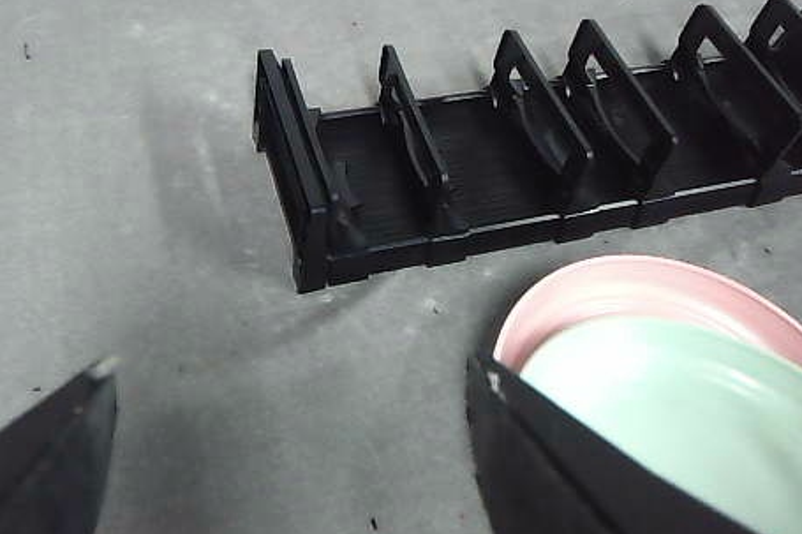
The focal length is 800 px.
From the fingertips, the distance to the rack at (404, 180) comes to 15.0in.
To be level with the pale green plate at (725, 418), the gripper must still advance 9.8in.
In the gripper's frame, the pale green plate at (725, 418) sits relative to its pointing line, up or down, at 7.5in down.
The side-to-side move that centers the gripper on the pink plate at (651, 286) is 8.0in to the right.
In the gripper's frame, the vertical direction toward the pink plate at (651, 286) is down.
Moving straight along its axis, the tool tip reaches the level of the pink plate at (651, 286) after 11.9in.
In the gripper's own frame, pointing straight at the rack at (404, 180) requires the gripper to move down.
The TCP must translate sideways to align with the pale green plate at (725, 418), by 8.9in to the right.
